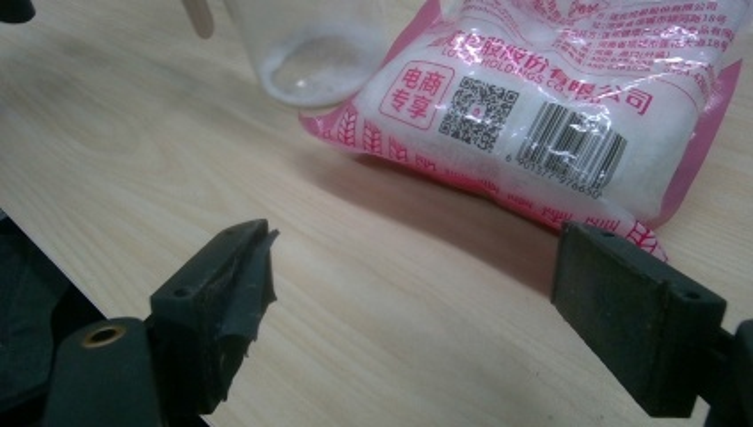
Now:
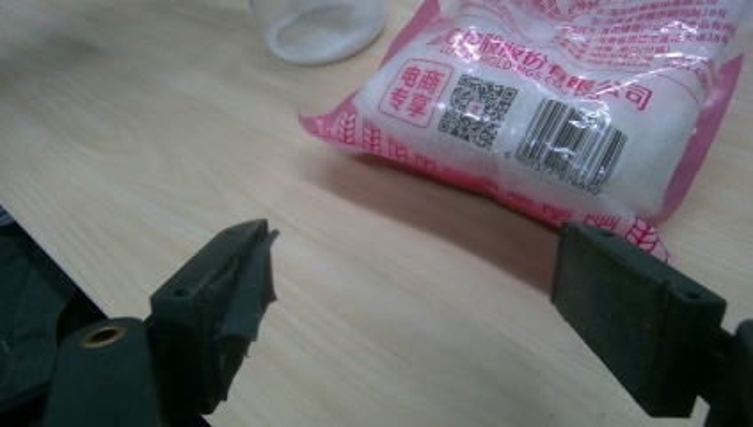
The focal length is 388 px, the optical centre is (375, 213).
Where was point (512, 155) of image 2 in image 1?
[513, 158]
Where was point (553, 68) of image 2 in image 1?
[554, 72]
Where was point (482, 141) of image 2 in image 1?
[483, 143]
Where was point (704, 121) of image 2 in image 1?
[702, 126]
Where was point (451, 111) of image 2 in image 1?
[453, 113]
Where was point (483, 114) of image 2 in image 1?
[485, 117]
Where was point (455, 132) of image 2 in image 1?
[456, 134]
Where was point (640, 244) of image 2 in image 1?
[639, 246]
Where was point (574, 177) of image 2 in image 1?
[575, 180]
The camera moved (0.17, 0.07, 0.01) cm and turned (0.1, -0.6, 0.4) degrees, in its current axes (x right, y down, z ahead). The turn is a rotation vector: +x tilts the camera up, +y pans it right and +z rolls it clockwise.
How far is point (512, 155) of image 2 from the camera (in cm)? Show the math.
In image 1: (513, 158)
Lens distortion: small
Corrected for the turn = (513, 158) rotated by (-0.1, 0.6, -0.4) degrees = (517, 158)
Shift in x = 517 - 512 = 5 px, too small to triangulate
Estimated depth ≈ 12.6 cm
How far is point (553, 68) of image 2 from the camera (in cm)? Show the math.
In image 1: (554, 72)
Lens distortion: small
Corrected for the turn = (554, 72) rotated by (-0.1, 0.6, -0.4) degrees = (558, 71)
Shift in x = 558 - 553 = 5 px, too small to triangulate
Estimated depth ≈ 12.5 cm
